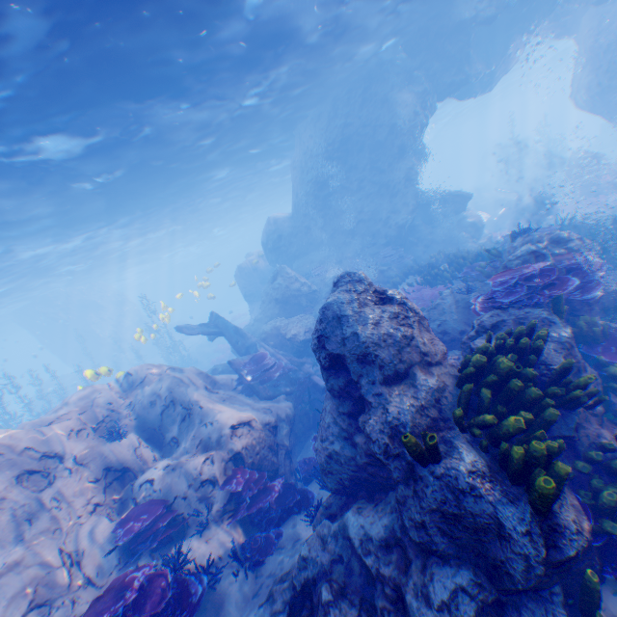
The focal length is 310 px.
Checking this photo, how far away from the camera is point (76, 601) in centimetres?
534

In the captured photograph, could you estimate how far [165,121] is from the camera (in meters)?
13.3

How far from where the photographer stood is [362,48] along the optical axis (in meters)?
14.8

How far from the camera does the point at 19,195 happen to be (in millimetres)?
13664

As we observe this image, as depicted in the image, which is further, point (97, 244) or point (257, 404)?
point (97, 244)

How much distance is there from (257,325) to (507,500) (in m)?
17.0

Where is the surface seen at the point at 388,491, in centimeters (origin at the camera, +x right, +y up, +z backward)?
(125, -283, -478)

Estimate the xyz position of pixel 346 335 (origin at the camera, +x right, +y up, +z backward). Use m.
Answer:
(0.64, -0.46, -5.18)

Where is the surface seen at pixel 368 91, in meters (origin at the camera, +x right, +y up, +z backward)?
(3.50, 12.62, -17.91)

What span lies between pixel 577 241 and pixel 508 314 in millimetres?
3627

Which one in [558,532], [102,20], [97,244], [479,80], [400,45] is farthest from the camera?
[97,244]

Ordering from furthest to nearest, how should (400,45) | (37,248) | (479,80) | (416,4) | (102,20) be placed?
(37,248), (479,80), (400,45), (416,4), (102,20)

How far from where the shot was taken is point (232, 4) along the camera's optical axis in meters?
9.04

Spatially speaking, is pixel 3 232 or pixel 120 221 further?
pixel 120 221

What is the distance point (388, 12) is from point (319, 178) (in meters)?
8.79

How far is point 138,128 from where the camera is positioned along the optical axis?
12852 mm

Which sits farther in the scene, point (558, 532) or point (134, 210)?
point (134, 210)

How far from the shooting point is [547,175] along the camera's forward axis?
115 ft

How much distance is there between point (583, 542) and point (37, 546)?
8434 mm

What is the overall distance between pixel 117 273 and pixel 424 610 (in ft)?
165

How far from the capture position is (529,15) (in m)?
15.5

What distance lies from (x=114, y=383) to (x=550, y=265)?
43.7 feet

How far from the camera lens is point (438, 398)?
457 cm
